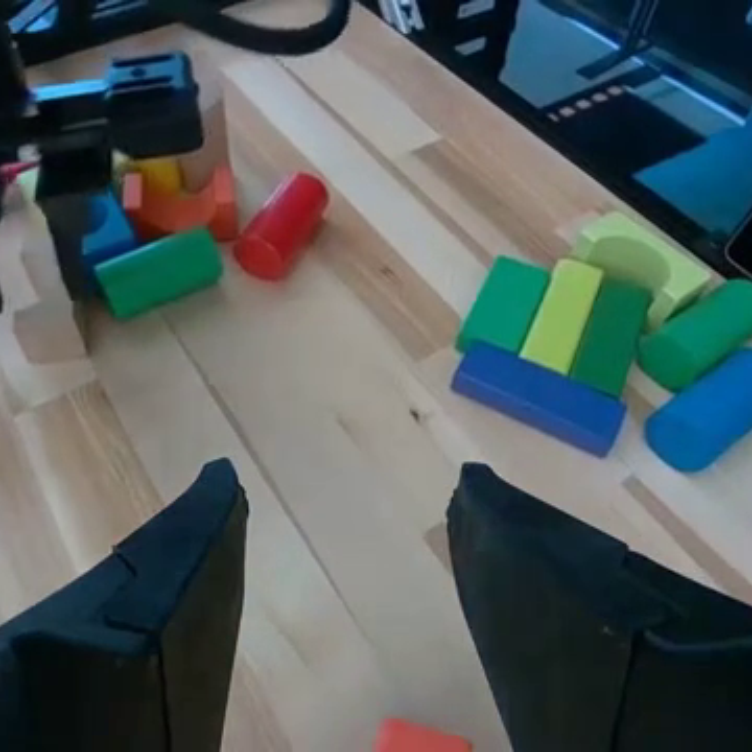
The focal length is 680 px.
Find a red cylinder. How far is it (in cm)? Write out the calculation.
Location: (278, 232)
Opposite edges: (261, 211), (308, 242)
Size in pixels = √((308 - 261)² + (242 - 211)²) = 56 px
True size ≈ 3.0 cm
Distance from the camera = focal length · true size / size in pixels = 680 · 3.0 / 56 = 36.4 cm
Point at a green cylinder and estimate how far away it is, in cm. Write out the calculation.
Location: (682, 351)
Opposite edges: (687, 309), (723, 357)
Size in pixels = √((723 - 687)² + (357 - 309)²) = 60 px
True size ≈ 2.7 cm
Distance from the camera = focal length · true size / size in pixels = 680 · 2.7 / 60 = 30.6 cm
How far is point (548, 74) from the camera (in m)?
1.942
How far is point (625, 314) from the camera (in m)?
0.333
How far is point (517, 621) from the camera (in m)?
0.081
